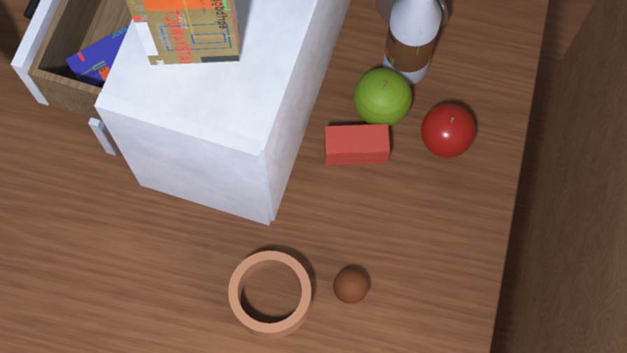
I want to know how far the block at x=356, y=144 is from the camera. (Unit: metres) Roughly is fine. Answer in JSON.
Answer: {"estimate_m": 1.14}
Can you tell me whether the ball at x=350, y=286 or pixel x=236, y=34 is closer to the camera? Answer in JSON.
Answer: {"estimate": "pixel x=236, y=34"}
How far off is the block at x=356, y=144 from pixel x=583, y=68 in metres? Roughly is fine. Answer in JSON.
Answer: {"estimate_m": 0.71}
Distance, the ball at x=350, y=286 to pixel x=415, y=318 in metres? Roughly is fine. Answer in JSON.
Answer: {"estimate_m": 0.10}
